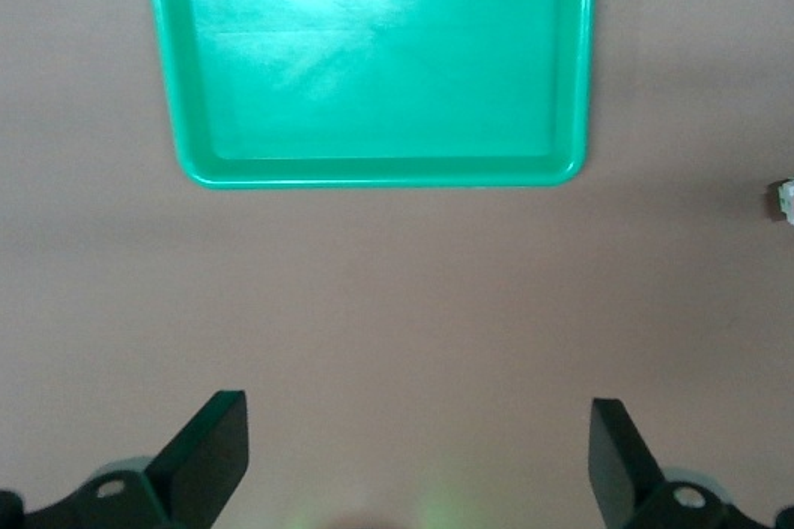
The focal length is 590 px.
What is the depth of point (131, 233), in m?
0.528
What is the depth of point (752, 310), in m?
0.547
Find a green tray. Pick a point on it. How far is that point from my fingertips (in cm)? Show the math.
Where the fingertips would meet: pixel (419, 431), depth: about 16.4 cm
Green tray: pixel (372, 9), depth: about 46.4 cm
Forward = object depth - fingertip depth = 46.4 - 16.4 = 30.0 cm
Right of the fingertips: about -5.6 cm
Down from the fingertips: about -22.3 cm
Total distance = sqrt(forward^2 + right^2 + down^2) = sqrt(30.0^2 + (-5.6)^2 + (-22.3)^2) = 37.8 cm
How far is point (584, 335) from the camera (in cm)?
55.7
